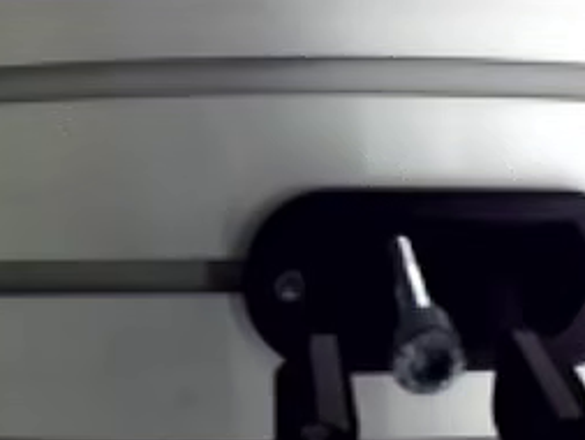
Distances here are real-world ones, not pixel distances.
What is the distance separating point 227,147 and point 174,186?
0.016 meters

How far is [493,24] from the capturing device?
0.214 meters

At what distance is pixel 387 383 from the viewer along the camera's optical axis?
230mm

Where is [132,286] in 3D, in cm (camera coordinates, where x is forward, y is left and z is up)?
(22.8, 4.1, -1.7)

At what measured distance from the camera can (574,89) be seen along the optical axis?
0.223 meters

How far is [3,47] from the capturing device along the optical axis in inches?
8.34

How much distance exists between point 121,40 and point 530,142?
0.105 m

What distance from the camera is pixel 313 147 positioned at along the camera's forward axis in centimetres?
21.9

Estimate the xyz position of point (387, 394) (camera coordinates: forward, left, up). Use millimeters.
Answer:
(230, -25, -46)

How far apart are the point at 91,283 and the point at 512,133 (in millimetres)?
115

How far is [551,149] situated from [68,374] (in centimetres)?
13.8

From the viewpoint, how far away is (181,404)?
0.229m

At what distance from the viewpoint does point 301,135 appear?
0.716 feet

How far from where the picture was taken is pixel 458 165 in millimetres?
220
